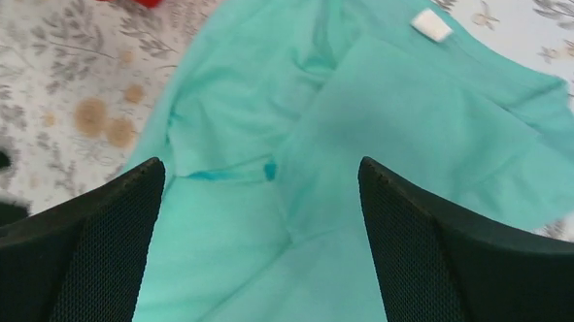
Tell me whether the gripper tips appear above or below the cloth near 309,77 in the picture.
below
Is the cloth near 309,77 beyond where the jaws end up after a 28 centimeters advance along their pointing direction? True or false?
false
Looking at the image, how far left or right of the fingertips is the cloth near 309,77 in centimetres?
right 3.8 centimeters
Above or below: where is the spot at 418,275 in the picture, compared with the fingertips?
below
